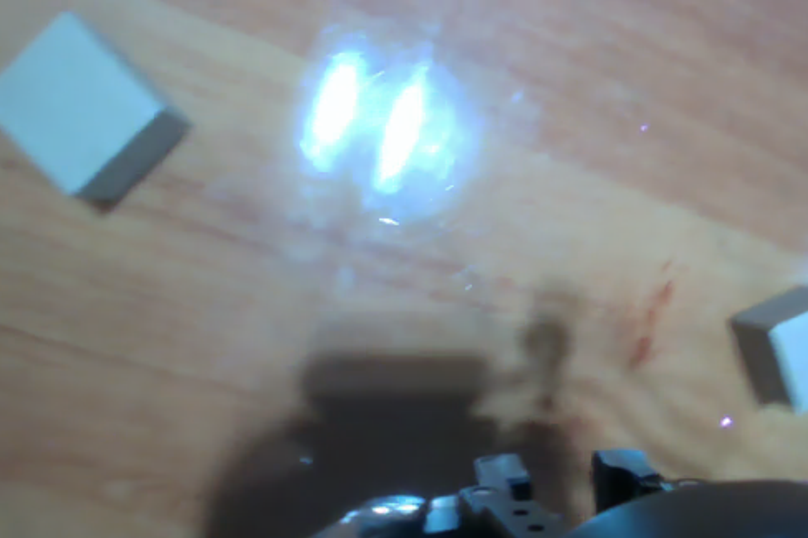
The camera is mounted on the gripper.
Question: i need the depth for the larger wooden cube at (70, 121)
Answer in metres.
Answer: It's roughly 0.339 metres from the lens.

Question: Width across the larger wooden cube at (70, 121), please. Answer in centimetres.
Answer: Looks like 8.0 centimetres.

